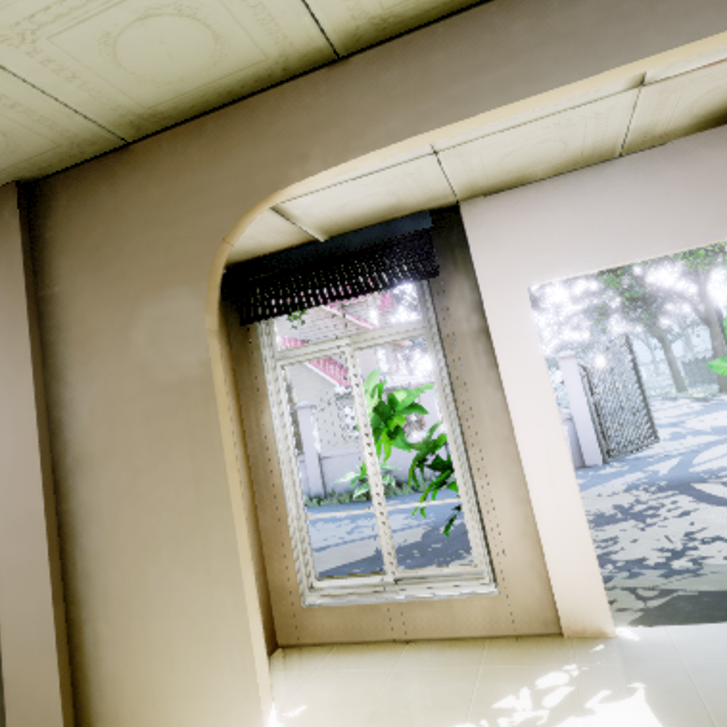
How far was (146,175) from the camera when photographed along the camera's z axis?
2.50m

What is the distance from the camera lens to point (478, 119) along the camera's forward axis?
218 cm

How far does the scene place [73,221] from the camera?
260cm

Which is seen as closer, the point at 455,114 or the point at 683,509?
the point at 455,114

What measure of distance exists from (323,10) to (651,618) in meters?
3.89

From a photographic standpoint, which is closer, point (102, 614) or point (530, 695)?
point (102, 614)

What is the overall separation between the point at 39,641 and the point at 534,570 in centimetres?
284

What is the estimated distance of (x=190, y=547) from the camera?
237 cm

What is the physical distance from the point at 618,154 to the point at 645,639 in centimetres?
282

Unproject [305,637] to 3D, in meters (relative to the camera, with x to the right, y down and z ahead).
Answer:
(-0.44, 1.88, 4.44)

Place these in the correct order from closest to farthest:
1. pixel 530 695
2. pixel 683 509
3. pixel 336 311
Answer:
pixel 530 695
pixel 683 509
pixel 336 311

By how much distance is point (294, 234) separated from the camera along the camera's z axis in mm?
4163

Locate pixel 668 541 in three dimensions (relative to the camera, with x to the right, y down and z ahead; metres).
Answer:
(3.19, 1.85, 7.26)

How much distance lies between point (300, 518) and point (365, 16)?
3393mm

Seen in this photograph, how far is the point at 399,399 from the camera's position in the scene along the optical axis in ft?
17.6

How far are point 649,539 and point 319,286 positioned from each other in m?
5.21

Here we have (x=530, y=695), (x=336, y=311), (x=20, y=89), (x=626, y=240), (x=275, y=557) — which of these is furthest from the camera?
(x=336, y=311)

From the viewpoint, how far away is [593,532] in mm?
8229

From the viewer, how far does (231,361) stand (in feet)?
15.2

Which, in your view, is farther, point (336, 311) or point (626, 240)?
point (336, 311)

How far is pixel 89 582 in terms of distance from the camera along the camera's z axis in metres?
2.49

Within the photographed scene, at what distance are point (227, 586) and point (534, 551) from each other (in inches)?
92.4

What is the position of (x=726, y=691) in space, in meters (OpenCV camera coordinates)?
(1.57, 1.43, 3.11)
